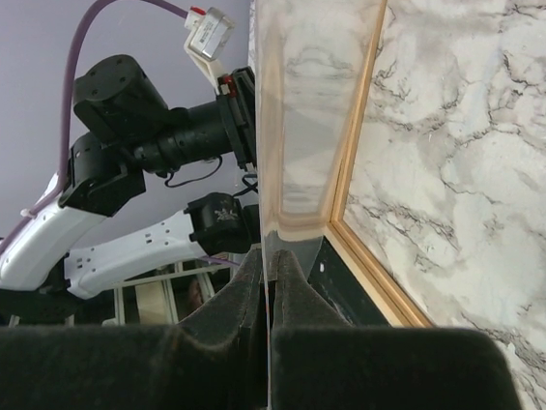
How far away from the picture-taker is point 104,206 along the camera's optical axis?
42.3cm

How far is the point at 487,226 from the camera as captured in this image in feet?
0.853

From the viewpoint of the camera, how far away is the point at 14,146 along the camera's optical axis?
694 mm

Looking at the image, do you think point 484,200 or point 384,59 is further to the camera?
point 384,59

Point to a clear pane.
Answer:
[306,117]

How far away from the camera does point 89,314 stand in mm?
2755

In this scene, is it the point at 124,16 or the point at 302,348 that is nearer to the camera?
the point at 302,348

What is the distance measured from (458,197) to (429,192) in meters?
0.031

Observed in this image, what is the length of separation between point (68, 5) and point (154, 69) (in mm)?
157

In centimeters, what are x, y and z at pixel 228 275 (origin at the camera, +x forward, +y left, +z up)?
(309.4, 35.7, -56.8)

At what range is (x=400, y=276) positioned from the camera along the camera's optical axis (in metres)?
0.362

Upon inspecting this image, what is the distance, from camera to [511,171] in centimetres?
23.7

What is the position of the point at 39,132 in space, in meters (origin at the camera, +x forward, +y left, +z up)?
(0.696, 0.421, 0.130)

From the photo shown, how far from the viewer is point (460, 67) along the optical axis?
26.3cm

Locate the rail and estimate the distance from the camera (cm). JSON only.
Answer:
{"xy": [353, 139], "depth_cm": 40.1}

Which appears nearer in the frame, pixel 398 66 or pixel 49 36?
pixel 398 66

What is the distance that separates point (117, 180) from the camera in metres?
0.396

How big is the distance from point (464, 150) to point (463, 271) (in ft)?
0.304

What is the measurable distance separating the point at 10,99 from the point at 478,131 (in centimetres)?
71.7
